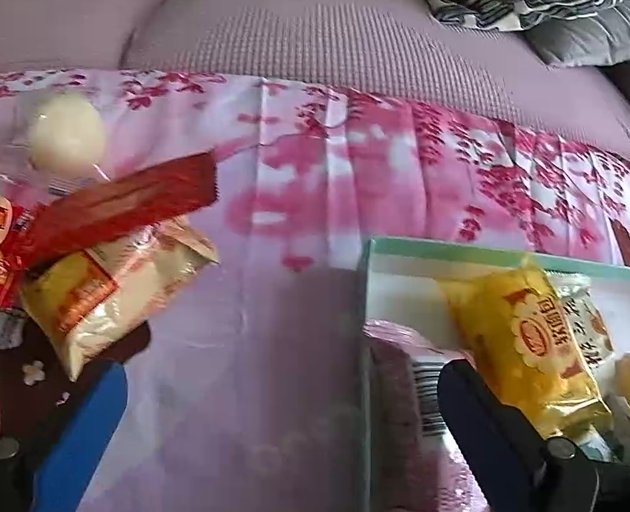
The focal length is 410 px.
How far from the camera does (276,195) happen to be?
0.828 ft

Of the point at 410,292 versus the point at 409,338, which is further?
the point at 410,292

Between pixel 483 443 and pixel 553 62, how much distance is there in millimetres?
550

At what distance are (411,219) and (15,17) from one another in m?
0.573

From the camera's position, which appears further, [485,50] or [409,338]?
[485,50]

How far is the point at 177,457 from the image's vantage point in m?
0.160

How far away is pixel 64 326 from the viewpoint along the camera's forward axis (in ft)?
0.499

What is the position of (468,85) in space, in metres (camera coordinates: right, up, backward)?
(0.165, 0.178, -0.385)

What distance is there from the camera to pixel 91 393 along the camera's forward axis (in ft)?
0.287

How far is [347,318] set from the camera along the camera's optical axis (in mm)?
214

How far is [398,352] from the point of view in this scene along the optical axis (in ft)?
0.544

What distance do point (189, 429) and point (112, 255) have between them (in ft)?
0.289

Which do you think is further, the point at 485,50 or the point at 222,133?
the point at 485,50

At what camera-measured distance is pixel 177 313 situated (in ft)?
0.650

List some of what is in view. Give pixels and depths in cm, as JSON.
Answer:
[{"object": "pink cartoon-print cloth", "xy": [254, 391], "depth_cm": 18.4}, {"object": "long dark-red flat packet", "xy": [128, 201], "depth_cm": 18.0}, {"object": "yellow-and-cream pillow packet", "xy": [112, 302], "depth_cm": 16.5}]

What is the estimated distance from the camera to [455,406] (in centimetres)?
10.3

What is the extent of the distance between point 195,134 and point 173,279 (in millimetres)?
127

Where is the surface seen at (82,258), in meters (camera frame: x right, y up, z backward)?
(-0.110, -0.001, -0.172)
